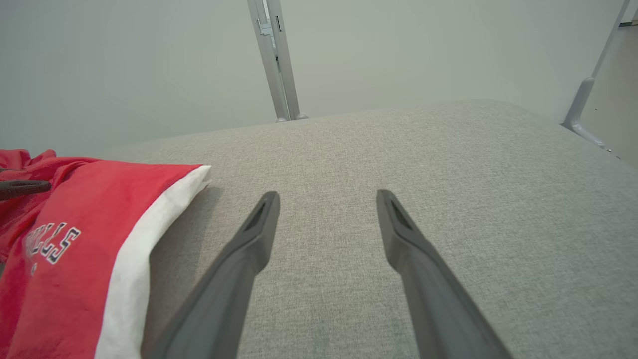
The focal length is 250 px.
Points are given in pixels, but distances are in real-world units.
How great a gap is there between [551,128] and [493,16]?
1.453 feet

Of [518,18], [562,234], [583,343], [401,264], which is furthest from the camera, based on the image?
[518,18]

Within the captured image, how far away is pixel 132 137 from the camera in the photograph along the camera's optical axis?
0.73 meters

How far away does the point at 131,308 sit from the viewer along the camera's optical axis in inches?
5.45

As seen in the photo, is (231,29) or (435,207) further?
(231,29)

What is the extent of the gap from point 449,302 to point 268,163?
0.26 metres

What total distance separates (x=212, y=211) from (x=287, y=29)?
0.52 m

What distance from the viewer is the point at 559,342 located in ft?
0.43

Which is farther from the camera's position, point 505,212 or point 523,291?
point 505,212

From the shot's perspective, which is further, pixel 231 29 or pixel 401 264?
pixel 231 29

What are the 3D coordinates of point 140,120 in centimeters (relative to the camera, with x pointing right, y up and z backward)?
(-51.6, 16.8, -70.0)

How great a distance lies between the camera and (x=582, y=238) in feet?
0.59

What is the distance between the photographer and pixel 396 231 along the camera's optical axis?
8.6cm

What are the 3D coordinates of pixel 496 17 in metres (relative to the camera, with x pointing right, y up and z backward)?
(0.438, 0.395, -0.580)

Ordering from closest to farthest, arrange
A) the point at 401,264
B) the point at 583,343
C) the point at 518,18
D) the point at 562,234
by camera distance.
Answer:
the point at 401,264 → the point at 583,343 → the point at 562,234 → the point at 518,18

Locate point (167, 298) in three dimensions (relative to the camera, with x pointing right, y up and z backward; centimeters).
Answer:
(-11.2, -8.9, -17.9)

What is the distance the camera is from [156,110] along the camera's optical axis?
689 mm

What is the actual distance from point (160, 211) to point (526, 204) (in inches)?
11.95

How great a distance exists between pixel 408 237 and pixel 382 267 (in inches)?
4.25

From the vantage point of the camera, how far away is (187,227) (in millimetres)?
231

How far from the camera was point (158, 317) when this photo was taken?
0.551 feet

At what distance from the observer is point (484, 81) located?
26.32 inches

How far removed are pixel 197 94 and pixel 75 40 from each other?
1.021 ft
